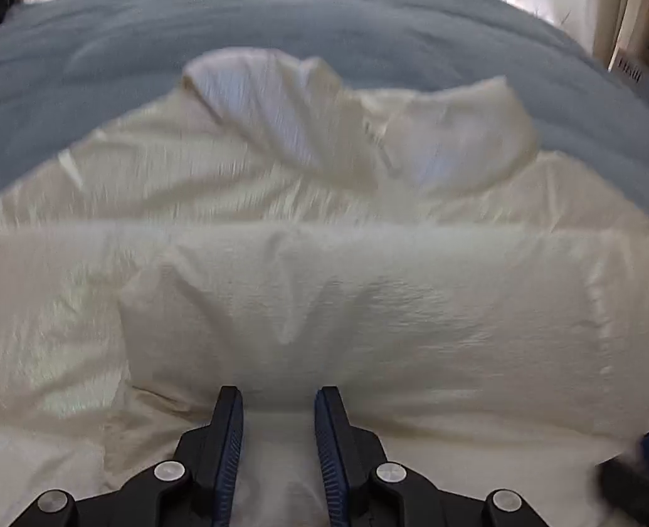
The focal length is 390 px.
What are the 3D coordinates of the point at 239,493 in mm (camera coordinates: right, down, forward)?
(-22, 62, 90)

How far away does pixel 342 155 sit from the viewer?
0.633 ft

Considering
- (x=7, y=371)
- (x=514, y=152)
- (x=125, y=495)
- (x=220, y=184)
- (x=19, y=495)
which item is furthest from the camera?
(x=514, y=152)

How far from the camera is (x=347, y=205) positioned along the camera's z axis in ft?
0.621

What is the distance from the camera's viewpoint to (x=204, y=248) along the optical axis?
123 mm

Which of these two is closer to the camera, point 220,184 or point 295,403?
point 295,403

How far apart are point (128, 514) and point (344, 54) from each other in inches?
16.12

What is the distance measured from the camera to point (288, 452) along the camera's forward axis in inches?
3.96

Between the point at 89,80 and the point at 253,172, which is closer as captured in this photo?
the point at 253,172

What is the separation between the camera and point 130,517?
0.173ft

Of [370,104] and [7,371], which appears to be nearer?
[7,371]

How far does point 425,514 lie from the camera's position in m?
0.061

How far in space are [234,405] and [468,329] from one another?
77 millimetres

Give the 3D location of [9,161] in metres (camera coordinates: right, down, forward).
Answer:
(-0.260, -0.096, 0.239)

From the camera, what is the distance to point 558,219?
0.684 feet

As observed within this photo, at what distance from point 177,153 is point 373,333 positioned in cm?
13.0

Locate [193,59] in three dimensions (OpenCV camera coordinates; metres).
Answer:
(-0.124, -0.211, 0.337)

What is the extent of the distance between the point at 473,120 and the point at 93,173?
0.221m

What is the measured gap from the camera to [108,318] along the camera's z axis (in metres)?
0.133

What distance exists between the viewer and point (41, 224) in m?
0.153

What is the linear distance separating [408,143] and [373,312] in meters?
0.131

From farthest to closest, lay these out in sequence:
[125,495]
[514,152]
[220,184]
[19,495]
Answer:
1. [514,152]
2. [220,184]
3. [19,495]
4. [125,495]
